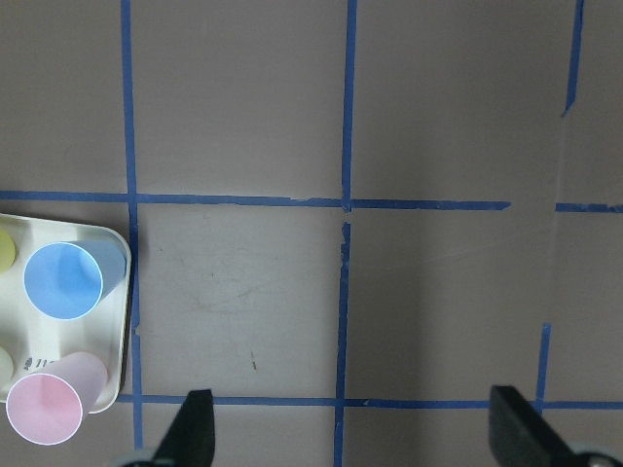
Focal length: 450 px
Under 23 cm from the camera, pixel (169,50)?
No
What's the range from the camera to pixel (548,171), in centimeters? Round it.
About 51 cm.
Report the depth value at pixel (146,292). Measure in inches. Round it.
Close to 20 in.
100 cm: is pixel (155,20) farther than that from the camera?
No
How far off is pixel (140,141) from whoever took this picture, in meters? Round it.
Roughly 0.50 m from the viewpoint.
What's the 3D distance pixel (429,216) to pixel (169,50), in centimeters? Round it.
Just about 34 cm.
